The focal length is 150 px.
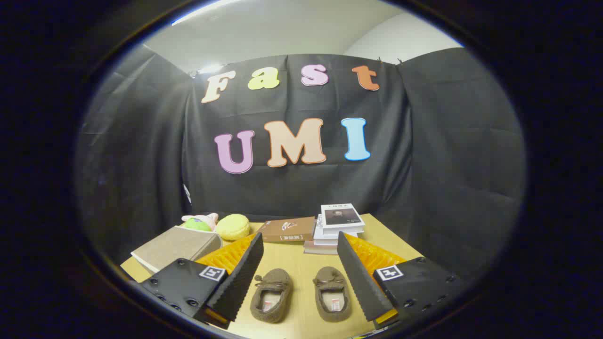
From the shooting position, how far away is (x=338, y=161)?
950 millimetres

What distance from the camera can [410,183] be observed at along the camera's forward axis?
929 millimetres

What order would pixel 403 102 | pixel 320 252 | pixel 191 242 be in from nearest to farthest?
pixel 191 242 < pixel 320 252 < pixel 403 102

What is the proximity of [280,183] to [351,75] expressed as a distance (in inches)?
40.45

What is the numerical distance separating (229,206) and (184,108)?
96.3cm

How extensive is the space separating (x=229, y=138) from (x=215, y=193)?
1.502 feet

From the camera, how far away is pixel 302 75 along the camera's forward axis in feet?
2.850

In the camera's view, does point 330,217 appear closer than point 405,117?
Yes

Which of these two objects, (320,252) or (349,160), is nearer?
(320,252)

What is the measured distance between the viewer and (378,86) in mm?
850

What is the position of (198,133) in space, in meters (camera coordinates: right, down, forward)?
(-0.772, -0.348, 0.890)

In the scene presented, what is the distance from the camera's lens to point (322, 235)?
1.775ft

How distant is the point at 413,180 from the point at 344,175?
541mm

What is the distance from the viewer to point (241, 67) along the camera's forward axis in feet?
2.759

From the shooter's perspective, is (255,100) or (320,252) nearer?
(320,252)

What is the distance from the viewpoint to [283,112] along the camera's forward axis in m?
0.902

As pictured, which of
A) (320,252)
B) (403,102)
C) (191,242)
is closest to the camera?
(191,242)

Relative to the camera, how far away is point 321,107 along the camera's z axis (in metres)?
0.900

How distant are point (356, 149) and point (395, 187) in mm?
405

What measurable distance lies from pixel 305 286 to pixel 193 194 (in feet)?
3.484

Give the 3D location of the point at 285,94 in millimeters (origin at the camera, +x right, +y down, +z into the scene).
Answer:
(-126, -617, 884)

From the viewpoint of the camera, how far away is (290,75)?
87.0cm

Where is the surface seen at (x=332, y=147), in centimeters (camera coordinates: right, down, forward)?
(17.5, -20.1, 94.0)
